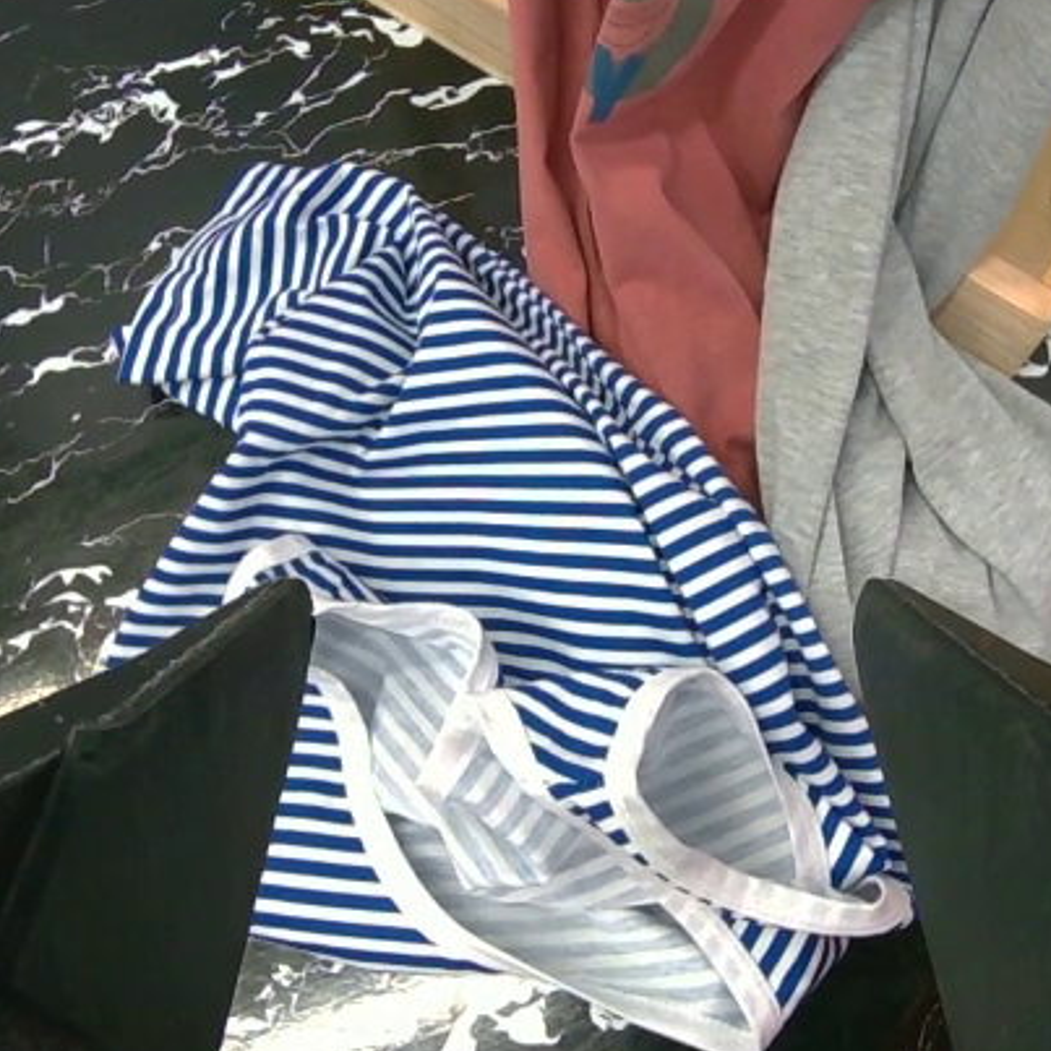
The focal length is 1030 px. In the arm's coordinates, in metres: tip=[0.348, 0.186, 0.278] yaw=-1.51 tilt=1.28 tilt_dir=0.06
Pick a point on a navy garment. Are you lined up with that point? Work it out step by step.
Navy garment: pixel (585, 760)
Where the gripper would land if it went straight down: (586, 773)
Offset right in the picture ≈ -0.001 m
Offset up in the picture ≈ 0.004 m
Picture right, in the arm's axes = (cos(yaw), sin(yaw)) = (cos(-1.51), sin(-1.51)) = (0.061, -0.998)
Picture up, in the arm's axes = (-sin(yaw), cos(yaw)) = (0.998, 0.061)
Move = offset right · picture right + offset up · picture up = -0.001 · (0.061, -0.998) + 0.004 · (0.998, 0.061) = (0.004, 0.001) m
New position = tip + move = (0.348, 0.186) + (0.004, 0.001) = (0.352, 0.187) m
Length of the move = √(0.004² + 0.001²) = 0.004 m
Lined up (within 0.02 m)? 0.004 < 0.02, so yes
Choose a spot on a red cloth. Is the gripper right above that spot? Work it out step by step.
Red cloth: pixel (671, 56)
Where the gripper would land if it went straight down: (586, 773)
Offset right in the picture ≈ 0.029 m
Offset up in the picture ≈ 0.227 m
Picture right, in the arm's axes = (cos(yaw), sin(yaw)) = (cos(-1.51), sin(-1.51)) = (0.061, -0.998)
Picture up, in the arm's axes = (-sin(yaw), cos(yaw)) = (0.998, 0.061)
Move = offset right · picture right + offset up · picture up = 0.029 · (0.061, -0.998) + 0.227 · (0.998, 0.061) = (0.228, -0.015) m
New position = tip + move = (0.348, 0.186) + (0.228, -0.015) = (0.576, 0.171) m
Length of the move = √(0.228² + (-0.015)²) = 0.228 m
Lined up (within 0.02 m)? 0.228 ≥ 0.02, so no
